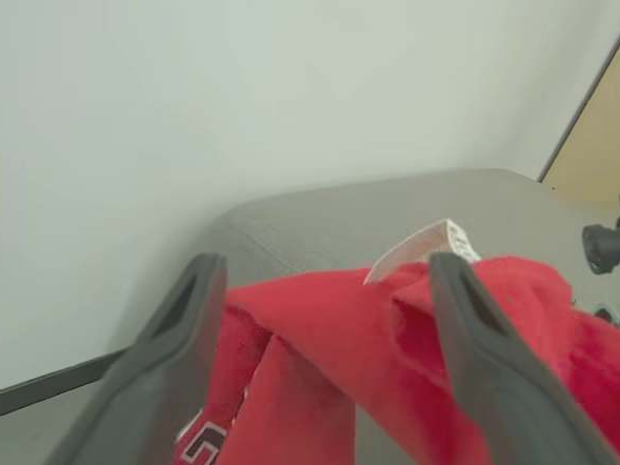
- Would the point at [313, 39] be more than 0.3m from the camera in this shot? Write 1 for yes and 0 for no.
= 1
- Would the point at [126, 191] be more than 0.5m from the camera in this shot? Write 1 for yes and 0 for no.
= 1
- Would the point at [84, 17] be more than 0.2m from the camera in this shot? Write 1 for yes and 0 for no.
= 1
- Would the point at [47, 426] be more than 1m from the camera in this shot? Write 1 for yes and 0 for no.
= 0
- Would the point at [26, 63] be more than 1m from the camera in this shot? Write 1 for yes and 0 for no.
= 0
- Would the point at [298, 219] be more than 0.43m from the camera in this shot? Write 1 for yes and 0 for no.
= 1
